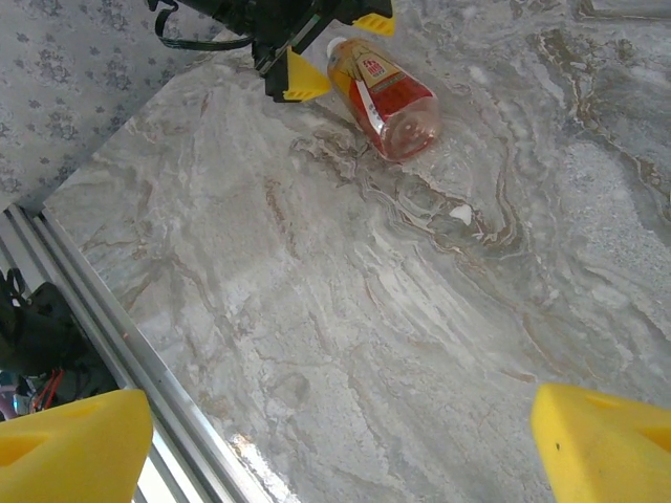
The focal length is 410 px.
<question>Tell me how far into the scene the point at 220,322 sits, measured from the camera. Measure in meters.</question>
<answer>0.407</answer>
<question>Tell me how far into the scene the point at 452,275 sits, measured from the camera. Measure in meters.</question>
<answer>0.353</answer>
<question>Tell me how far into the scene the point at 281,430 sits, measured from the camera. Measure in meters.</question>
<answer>0.339</answer>
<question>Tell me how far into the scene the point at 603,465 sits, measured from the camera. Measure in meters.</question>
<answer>0.071</answer>
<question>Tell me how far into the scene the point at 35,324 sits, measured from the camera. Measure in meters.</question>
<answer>0.406</answer>
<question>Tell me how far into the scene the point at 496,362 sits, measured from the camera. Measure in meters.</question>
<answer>0.311</answer>
